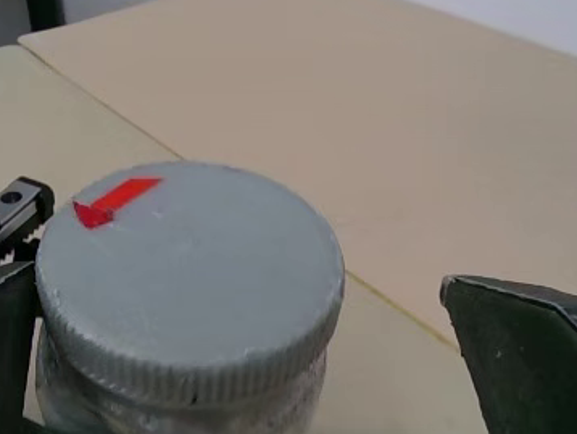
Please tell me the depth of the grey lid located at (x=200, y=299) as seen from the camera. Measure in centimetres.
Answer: 9.5 centimetres
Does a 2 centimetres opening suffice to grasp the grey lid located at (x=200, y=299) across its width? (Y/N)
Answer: N
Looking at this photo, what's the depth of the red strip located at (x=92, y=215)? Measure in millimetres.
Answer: 98 millimetres
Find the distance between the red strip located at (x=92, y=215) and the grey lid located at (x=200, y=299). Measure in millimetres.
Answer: 21 millimetres
